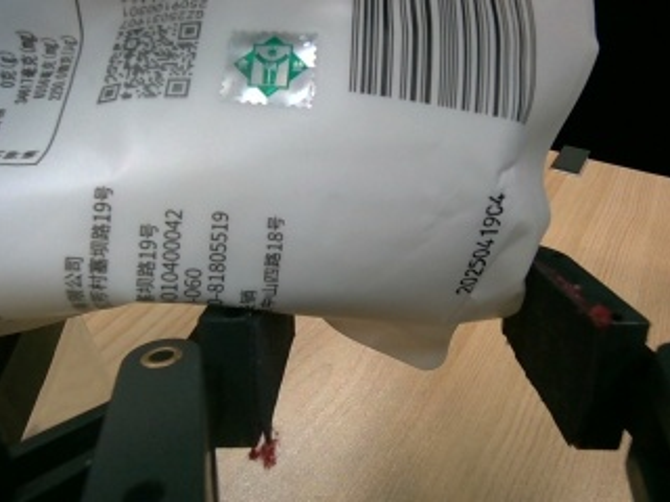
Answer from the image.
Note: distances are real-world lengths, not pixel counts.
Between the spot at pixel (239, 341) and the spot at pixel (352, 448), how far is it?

The vector from the spot at pixel (352, 448) to the spot at pixel (239, 341) has a length of 0.11 metres.

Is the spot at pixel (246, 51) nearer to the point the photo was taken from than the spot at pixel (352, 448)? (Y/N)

Y

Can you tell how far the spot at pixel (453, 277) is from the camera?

From the viewpoint of this photo, the spot at pixel (453, 277) is 0.07 metres away.

